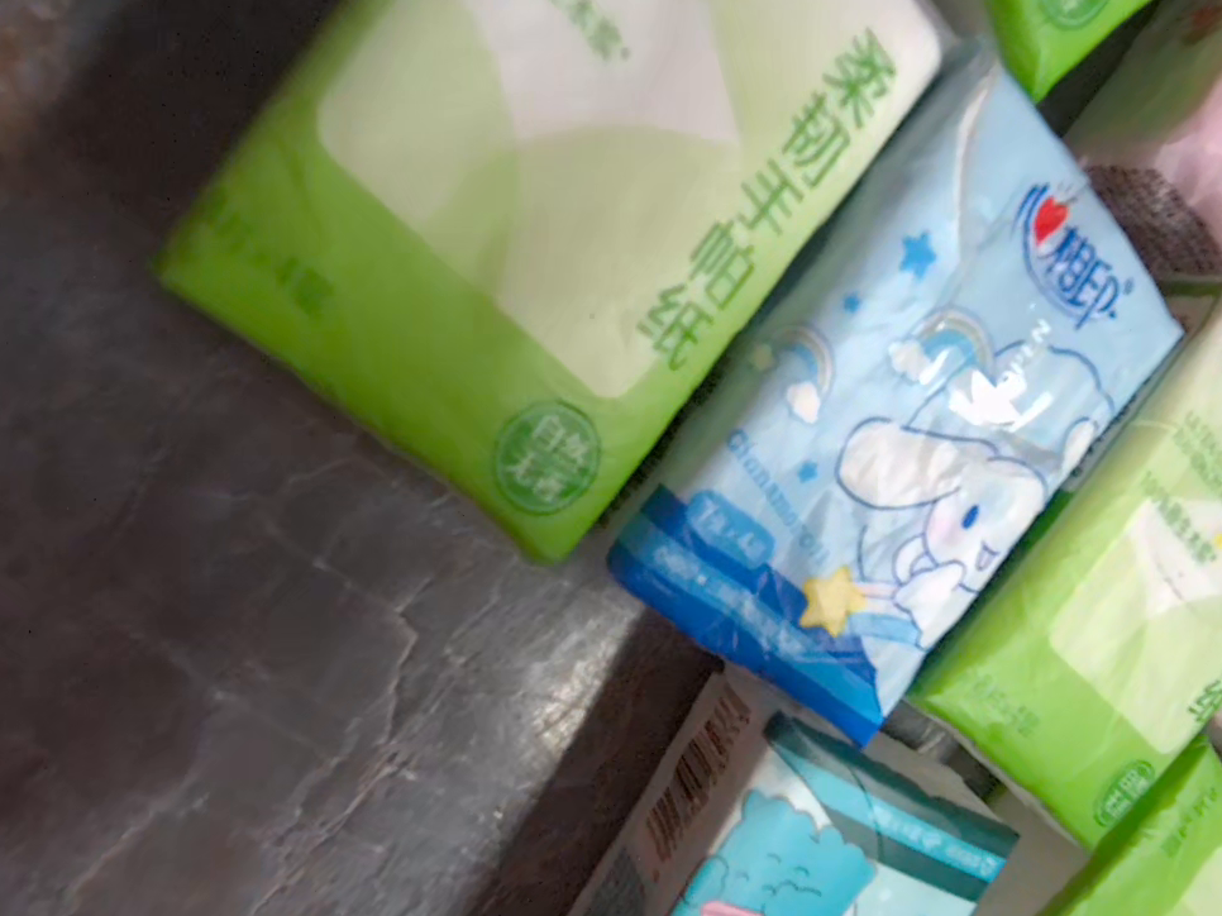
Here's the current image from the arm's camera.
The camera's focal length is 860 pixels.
In the image, does the light blue packet near [967, 333] appear up or down from the green packet near [620, 60]? Answer: down
Getting the light blue packet near [967, 333] to the green packet near [620, 60] means moving it which way on screen, right or left? Answer: left
